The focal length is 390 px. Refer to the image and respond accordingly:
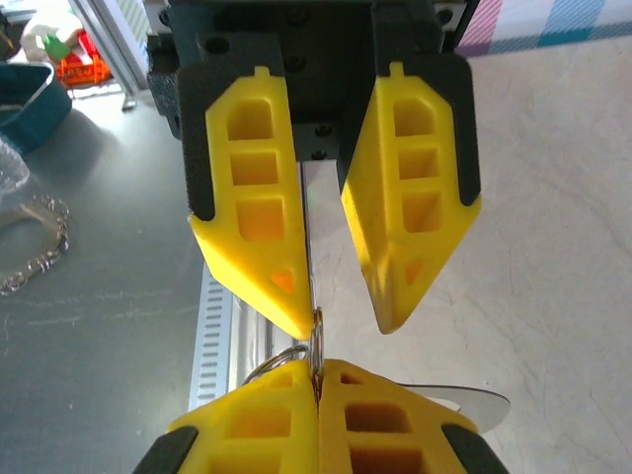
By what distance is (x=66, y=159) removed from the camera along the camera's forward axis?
622 mm

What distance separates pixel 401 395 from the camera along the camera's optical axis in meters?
0.07

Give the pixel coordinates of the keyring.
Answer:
[316,334]

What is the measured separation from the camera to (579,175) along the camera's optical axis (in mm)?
496

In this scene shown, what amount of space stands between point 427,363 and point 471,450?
363 mm

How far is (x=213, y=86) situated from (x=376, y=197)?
0.05 meters

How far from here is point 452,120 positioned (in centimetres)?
9.9

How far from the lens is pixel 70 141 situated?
64.6 cm

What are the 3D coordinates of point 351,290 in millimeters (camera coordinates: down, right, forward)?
(60, 46, 447)

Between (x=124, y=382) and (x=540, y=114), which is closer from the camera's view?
(x=124, y=382)

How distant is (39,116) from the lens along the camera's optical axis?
24.12 inches

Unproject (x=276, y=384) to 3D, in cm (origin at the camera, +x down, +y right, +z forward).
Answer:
(3.0, -0.7, 8.0)

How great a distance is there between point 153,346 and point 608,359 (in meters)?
0.47

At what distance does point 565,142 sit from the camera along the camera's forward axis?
527 millimetres

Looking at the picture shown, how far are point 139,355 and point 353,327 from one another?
24.0 centimetres

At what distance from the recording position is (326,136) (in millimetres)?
146

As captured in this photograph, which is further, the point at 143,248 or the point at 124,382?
the point at 143,248

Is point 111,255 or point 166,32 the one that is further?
point 111,255
